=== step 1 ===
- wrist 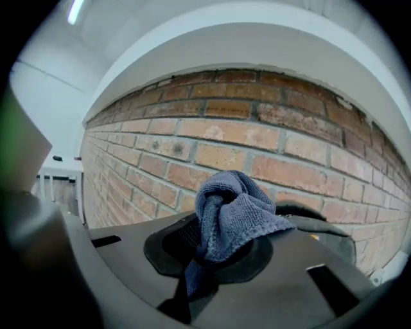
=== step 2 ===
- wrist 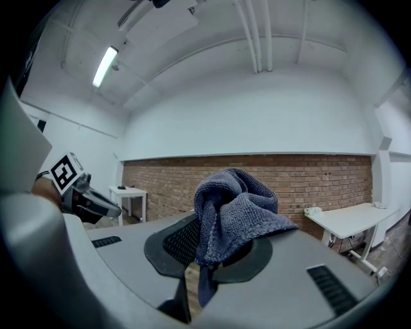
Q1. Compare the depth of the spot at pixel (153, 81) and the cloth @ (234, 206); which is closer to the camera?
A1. cloth @ (234, 206)

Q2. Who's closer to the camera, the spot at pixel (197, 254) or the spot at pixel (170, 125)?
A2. spot at pixel (197, 254)

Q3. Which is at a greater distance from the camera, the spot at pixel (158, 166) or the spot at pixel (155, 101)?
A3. spot at pixel (155, 101)

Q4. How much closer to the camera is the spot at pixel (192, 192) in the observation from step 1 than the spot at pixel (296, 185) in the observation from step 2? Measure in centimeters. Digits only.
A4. 64.4

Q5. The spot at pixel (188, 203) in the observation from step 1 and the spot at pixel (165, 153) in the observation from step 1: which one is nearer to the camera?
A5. spot at pixel (188, 203) in the observation from step 1

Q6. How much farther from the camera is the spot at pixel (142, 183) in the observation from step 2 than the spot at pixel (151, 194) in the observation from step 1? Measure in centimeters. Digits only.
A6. 161.6

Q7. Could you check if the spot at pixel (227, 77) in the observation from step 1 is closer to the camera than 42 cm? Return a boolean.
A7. true

